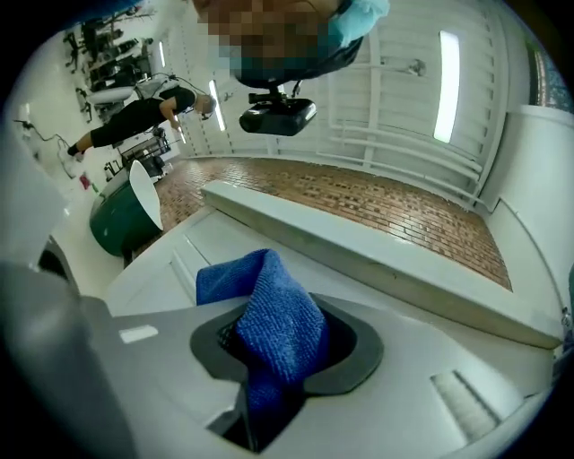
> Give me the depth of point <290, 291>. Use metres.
I'd estimate 0.076 m.
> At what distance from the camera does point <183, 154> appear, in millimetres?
Roughly 3937 mm.
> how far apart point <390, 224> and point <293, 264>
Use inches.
Looks like 38.2 in.
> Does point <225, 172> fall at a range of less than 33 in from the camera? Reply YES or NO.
NO.
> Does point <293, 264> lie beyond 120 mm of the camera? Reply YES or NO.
YES.
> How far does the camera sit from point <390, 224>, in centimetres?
About 82.4 cm from the camera.
